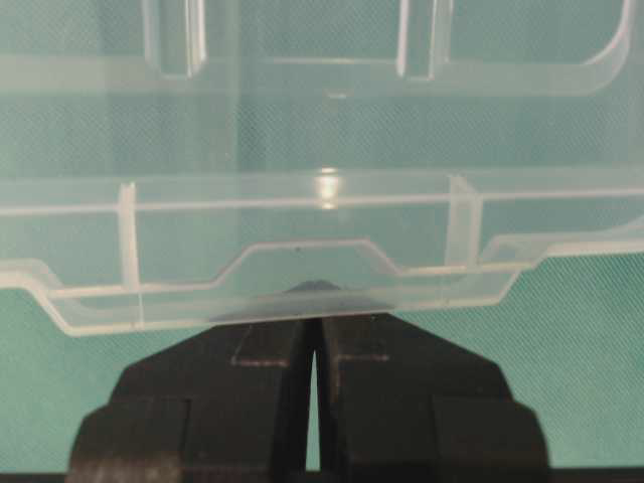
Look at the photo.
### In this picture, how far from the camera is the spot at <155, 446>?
71 mm

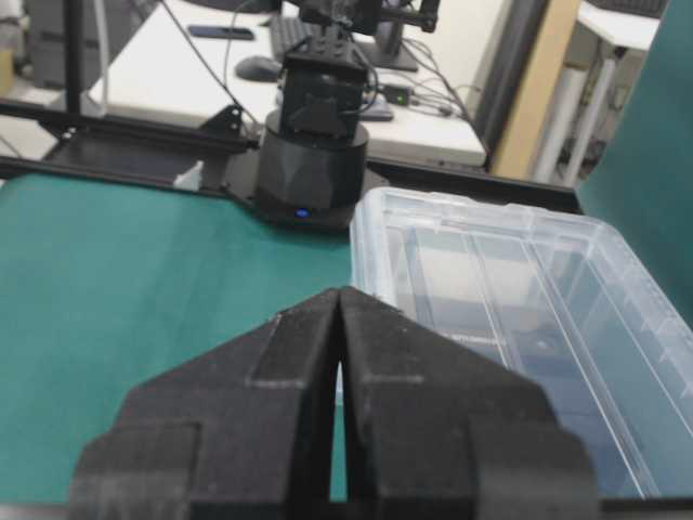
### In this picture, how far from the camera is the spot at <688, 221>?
648 mm

